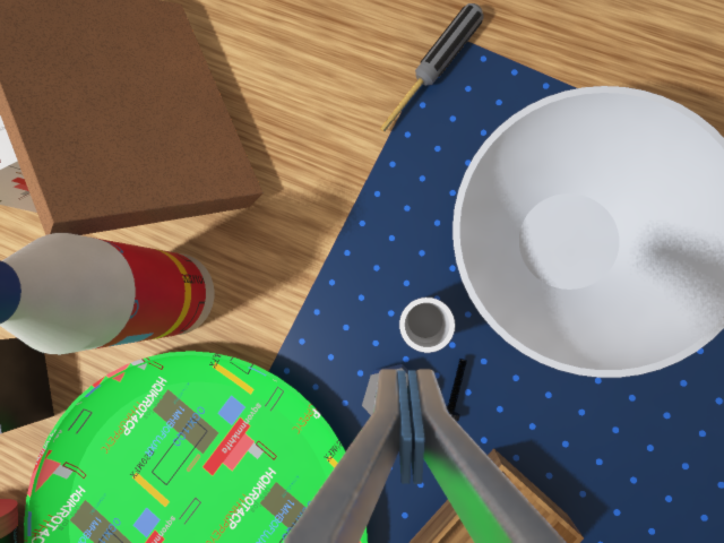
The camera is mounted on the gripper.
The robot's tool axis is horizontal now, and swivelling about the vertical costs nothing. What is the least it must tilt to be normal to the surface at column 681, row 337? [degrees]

25 deg

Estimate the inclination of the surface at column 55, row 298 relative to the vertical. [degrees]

29 deg

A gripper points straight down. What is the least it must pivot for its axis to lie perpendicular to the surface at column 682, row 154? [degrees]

56 deg

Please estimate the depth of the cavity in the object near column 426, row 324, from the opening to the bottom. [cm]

5.1 cm

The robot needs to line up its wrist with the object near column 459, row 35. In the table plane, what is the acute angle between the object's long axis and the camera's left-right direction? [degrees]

51 deg

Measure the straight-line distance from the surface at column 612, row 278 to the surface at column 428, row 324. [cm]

13.1 cm

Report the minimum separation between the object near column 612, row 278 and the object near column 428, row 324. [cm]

1.6 cm

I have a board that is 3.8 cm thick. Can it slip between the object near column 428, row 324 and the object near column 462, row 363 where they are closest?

no

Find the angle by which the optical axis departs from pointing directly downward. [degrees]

7 deg

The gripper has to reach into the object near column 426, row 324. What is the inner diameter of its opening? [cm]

2.8 cm

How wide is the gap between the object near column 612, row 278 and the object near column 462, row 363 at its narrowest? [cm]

5.1 cm

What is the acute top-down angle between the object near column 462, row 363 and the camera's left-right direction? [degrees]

76 deg

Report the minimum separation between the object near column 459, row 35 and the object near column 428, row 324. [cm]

12.7 cm

